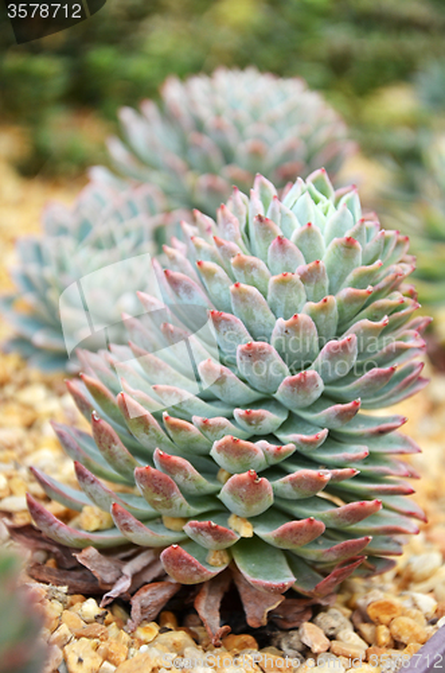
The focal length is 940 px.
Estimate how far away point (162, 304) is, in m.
0.367
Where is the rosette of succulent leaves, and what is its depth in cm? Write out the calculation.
Position in the image: (227, 135)
Endpoints: (109, 148), (343, 124)
Apparent size = sqrt((343 - 109)**2 + (148 - 124)**2) = 235 px
Real size ~ 13.9 cm
Distance from the camera = focal length * real size / apparent size = 940 * 13.9 / 235 = 55.6 cm
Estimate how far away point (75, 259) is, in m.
0.487
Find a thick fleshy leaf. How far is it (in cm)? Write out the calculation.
Position in the image: (110, 496)
Endpoints: (75, 475), (153, 517)
Apparent size = sqrt((153 - 75)**2 + (517 - 475)**2) = 89 px
Real size ~ 3.2 cm
Distance from the camera = focal length * real size / apparent size = 940 * 3.2 / 89 = 33.8 cm
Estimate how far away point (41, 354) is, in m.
0.499
